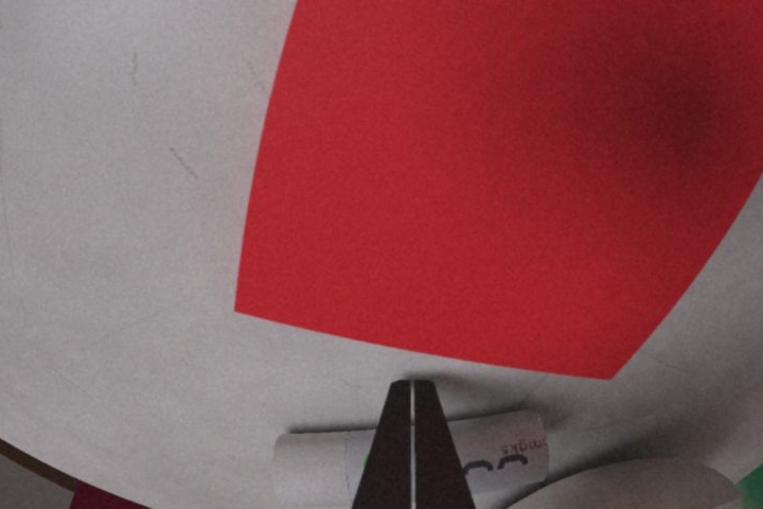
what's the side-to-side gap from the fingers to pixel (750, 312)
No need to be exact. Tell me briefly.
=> Approximately 11 cm right.
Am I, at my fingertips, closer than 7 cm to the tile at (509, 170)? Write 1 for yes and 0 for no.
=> 1
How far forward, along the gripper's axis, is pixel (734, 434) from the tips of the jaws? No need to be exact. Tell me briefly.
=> 3 cm more.
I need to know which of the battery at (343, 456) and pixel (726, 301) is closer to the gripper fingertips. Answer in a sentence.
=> It would be the battery at (343, 456).
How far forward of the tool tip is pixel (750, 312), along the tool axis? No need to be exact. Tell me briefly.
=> Close to 1 cm.
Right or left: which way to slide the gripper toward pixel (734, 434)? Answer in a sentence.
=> That's right.
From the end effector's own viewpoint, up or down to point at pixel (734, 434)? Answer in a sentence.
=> I'd say down.
